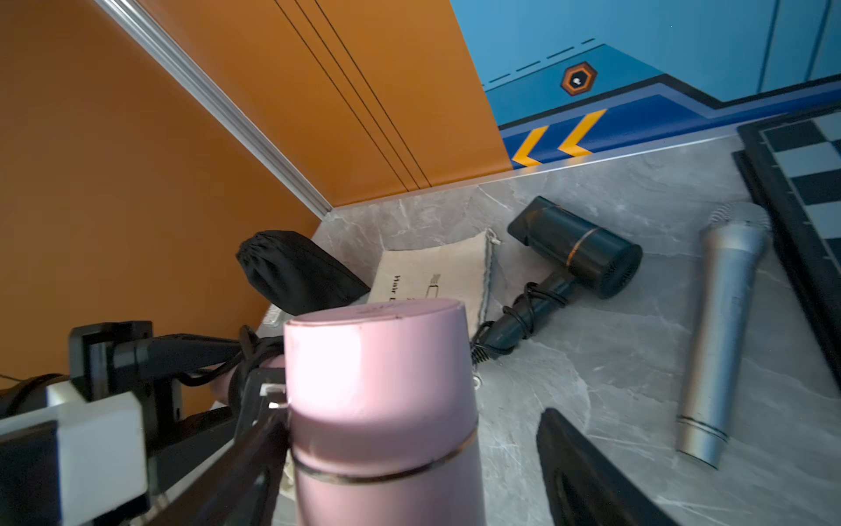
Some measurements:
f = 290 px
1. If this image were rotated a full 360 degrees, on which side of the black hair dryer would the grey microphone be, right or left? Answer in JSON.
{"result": "right"}
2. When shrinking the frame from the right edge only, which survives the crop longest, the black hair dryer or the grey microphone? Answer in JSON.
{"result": "the black hair dryer"}
